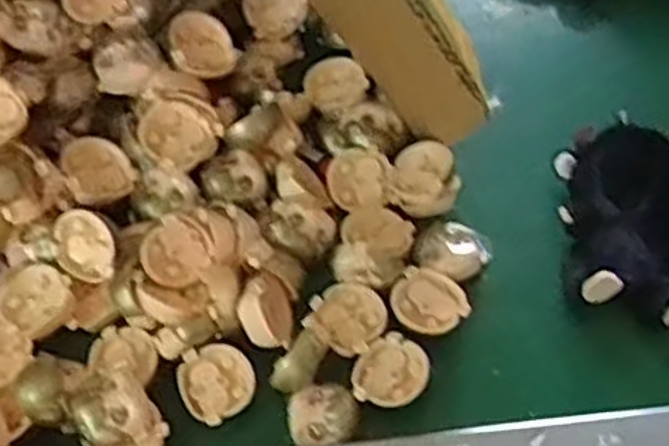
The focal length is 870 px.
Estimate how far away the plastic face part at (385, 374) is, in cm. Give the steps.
Opposite edges: (351, 371), (430, 371)
Physical size ≈ 5.2 cm
Size in the image = 430 − 351 = 79 px
Distance = focal length × physical size ÷ size in the image = 870 × 5.2 ÷ 79 = 57.3 cm
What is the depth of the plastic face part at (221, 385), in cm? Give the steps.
Opposite edges: (217, 342), (217, 427)
Physical size ≈ 5.6 cm
Size in the image = 427 − 342 = 85 px
Distance = focal length × physical size ÷ size in the image = 870 × 5.6 ÷ 85 = 57.3 cm
